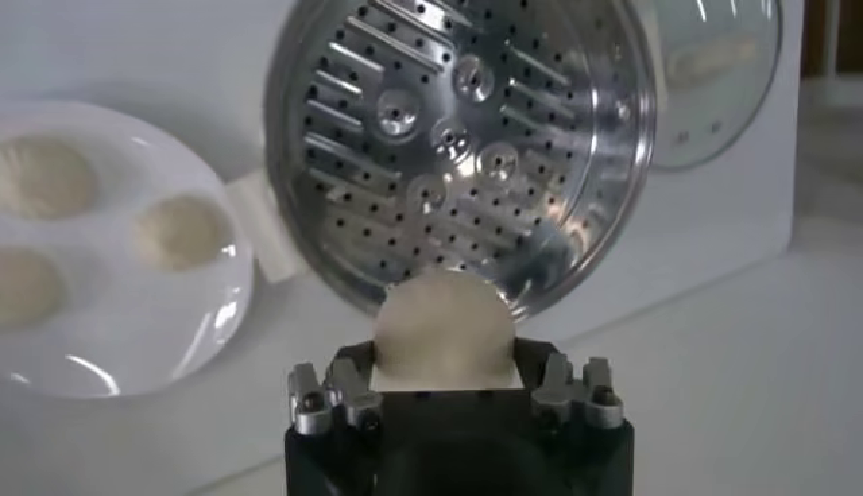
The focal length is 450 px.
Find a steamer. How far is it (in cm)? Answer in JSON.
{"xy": [465, 142], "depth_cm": 39.3}
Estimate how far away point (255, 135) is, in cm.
48.3
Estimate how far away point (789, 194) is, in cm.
69.9
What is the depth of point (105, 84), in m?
0.43
